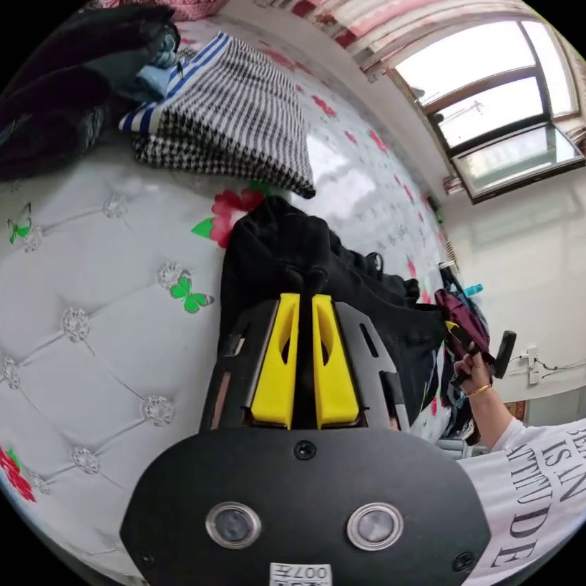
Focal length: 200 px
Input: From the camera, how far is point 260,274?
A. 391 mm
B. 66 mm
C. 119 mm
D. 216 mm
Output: D.
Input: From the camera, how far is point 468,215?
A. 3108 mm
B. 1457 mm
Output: B.
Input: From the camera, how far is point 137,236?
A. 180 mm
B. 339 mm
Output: A.
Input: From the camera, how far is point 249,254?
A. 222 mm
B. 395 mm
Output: A.
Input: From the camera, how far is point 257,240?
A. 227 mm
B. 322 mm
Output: A.
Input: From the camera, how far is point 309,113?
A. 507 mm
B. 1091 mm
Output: A.
